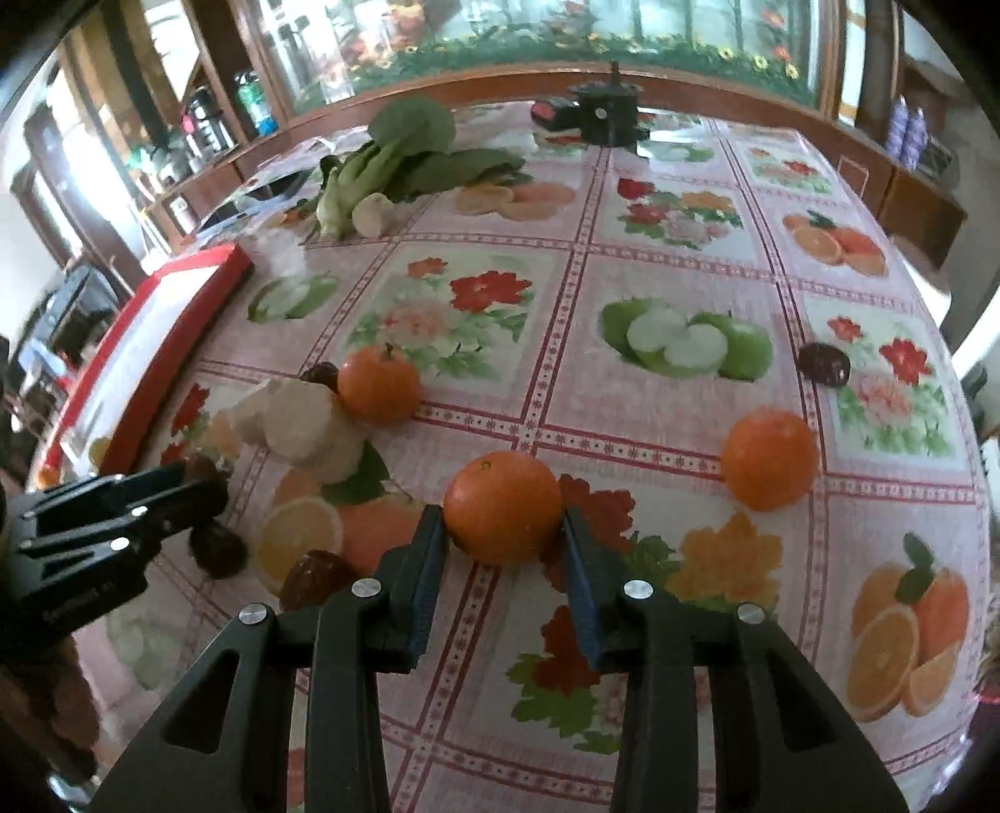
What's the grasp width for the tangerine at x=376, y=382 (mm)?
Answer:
32 millimeters.
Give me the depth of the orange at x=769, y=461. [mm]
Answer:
99 millimeters.
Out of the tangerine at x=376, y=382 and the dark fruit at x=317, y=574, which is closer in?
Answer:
The dark fruit.
